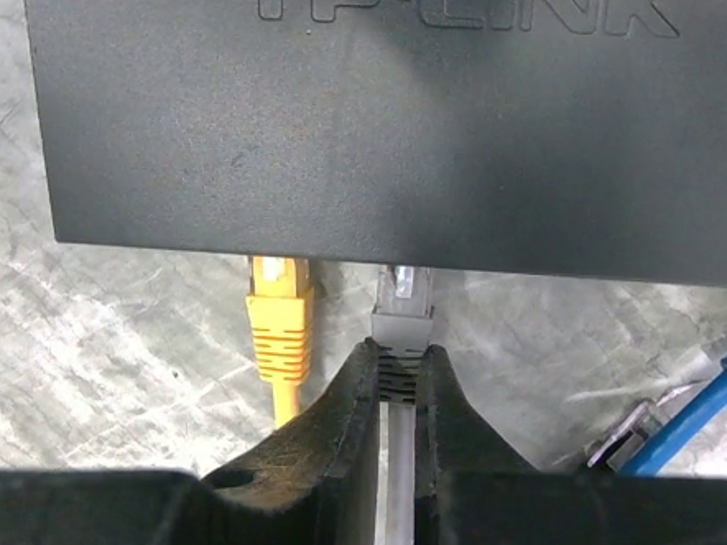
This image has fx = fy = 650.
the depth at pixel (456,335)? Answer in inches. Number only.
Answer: 6.1
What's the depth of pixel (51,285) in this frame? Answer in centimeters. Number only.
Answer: 17.1
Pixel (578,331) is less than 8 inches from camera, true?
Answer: yes
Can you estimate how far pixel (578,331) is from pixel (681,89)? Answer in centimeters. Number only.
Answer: 6.3
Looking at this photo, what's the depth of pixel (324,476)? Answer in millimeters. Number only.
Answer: 75
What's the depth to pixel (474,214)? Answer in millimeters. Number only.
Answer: 119
